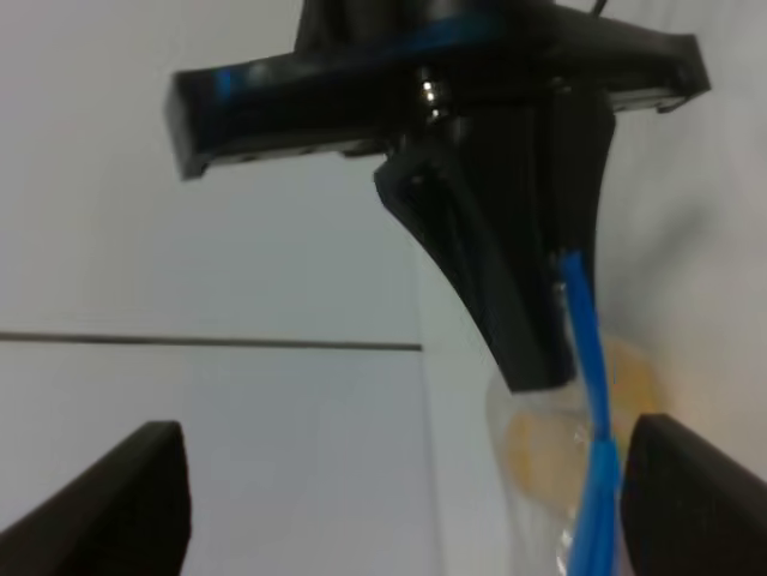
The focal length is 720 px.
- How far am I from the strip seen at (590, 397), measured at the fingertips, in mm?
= 114
